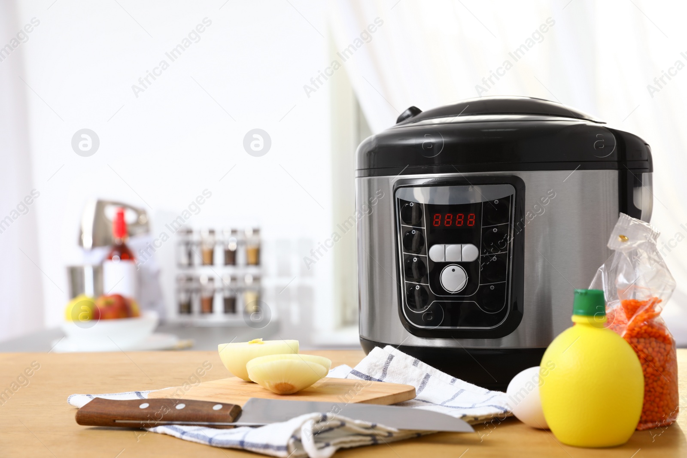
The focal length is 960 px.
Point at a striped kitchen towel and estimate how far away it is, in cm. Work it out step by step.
Location: (432, 386)
Endpoints: (362, 360), (510, 414)
Apparent size = √((510 - 362)² + (414 - 360)²) = 158 px
Actual size ≈ 14.1 cm
Depth = focal length · actual size / apparent size = 960 · 14.1 / 158 = 85.7 cm
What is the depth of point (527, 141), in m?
0.872
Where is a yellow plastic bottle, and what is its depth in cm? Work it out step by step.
Location: (591, 379)
Endpoints: (586, 289), (596, 446)
Apparent size = √((596 - 586)² + (446 - 289)²) = 157 px
Actual size ≈ 11.6 cm
Depth = focal length · actual size / apparent size = 960 · 11.6 / 157 = 70.9 cm
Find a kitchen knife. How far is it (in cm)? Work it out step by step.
Location: (255, 414)
Endpoints: (79, 411), (469, 425)
Apparent size = √((469 - 79)² + (425 - 411)²) = 390 px
Actual size ≈ 31.1 cm
Depth = focal length · actual size / apparent size = 960 · 31.1 / 390 = 76.6 cm
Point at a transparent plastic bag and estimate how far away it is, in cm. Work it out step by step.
Location: (641, 312)
Endpoints: (622, 213), (664, 423)
Apparent size = √((664 - 622)² + (423 - 213)²) = 214 px
Actual size ≈ 17.1 cm
Depth = focal length · actual size / apparent size = 960 · 17.1 / 214 = 76.7 cm
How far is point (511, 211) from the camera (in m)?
0.878
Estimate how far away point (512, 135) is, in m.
0.873
